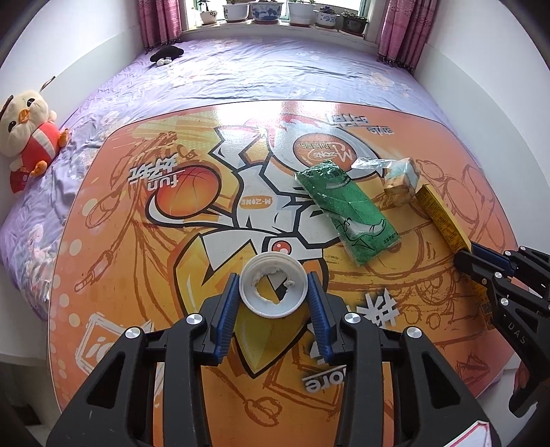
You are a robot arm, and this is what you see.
need distance the surface at [266, 110] to the green printed plastic packet seen at [347, 213]
=> approximately 16.6 cm
The surface at [301, 191] and the orange printed board seen at [137, 309]: distance?
=> approximately 15.2 cm
Depth of the orange printed board seen at [137, 309] from the viewer?
=> approximately 11.5 cm
